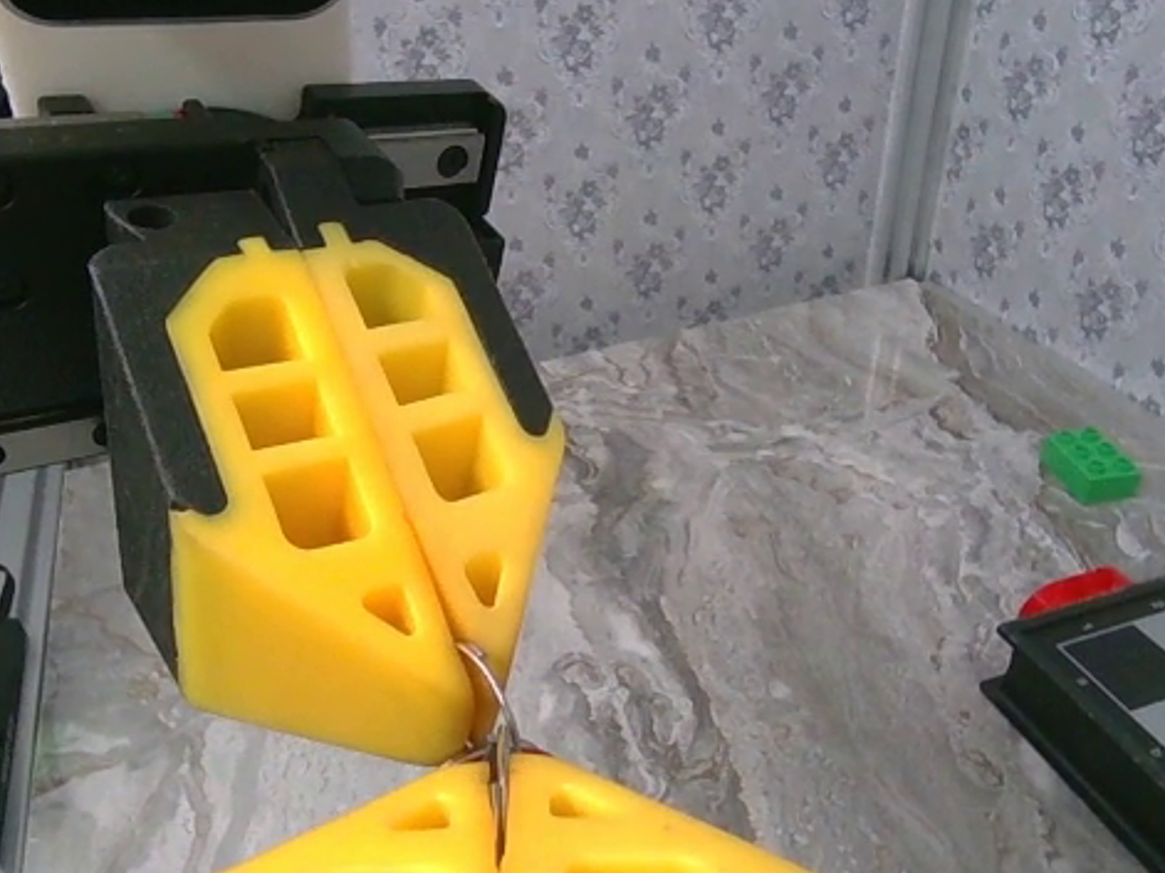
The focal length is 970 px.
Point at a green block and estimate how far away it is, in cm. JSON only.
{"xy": [1087, 463], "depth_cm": 57.2}
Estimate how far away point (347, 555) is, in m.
0.108
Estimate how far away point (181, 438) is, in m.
0.107
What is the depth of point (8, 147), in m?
0.122
